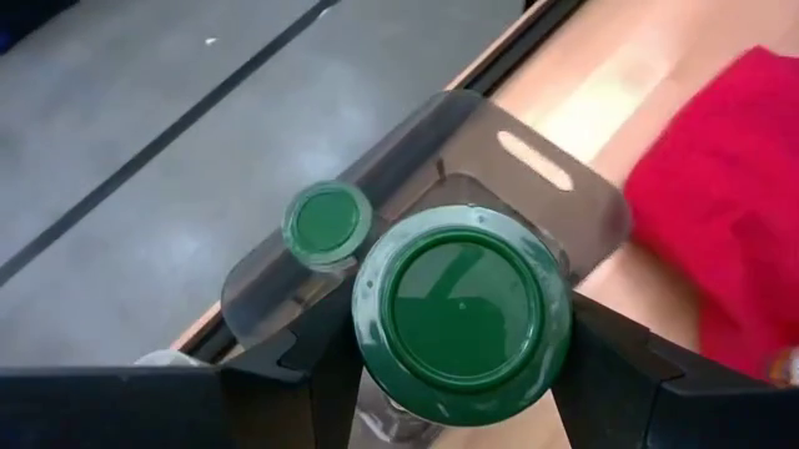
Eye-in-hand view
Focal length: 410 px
Seen from the camera, does the green lid have to move closer or farther to get over to the grey bin located at column 548, row 205?
farther
Does the green lid have a width larger than 3 inches?
No.
To head to the grey bin located at column 548, row 205, should the green lid move down or up in the image?
up
Move the grey bin located at column 548, row 205, not the camera: which way, horizontally, gets it centred in the image?
left
